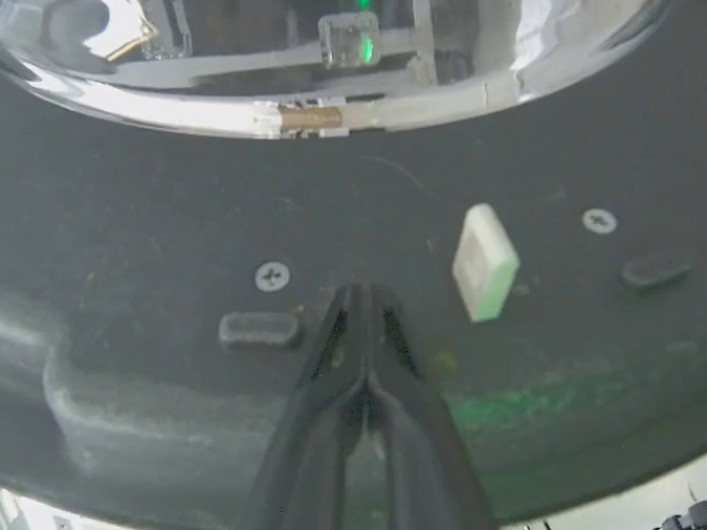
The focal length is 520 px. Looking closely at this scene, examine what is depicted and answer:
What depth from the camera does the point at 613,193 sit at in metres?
0.147

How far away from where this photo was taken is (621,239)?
0.451ft

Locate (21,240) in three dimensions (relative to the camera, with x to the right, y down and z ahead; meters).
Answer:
(-0.091, -0.007, 0.139)

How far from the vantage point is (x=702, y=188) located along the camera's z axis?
0.148 m

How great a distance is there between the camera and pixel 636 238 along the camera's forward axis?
0.138 meters

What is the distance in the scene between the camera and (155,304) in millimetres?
128

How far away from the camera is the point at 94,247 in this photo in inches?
5.48

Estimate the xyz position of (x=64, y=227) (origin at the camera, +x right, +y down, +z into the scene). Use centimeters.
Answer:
(-8.1, -1.1, 14.3)

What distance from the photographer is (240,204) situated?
14.9 cm

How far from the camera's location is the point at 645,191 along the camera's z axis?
147mm

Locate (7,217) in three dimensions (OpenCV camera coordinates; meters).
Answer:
(-0.098, -0.014, 0.144)

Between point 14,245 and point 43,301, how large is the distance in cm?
2.2

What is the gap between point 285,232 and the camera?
143 millimetres
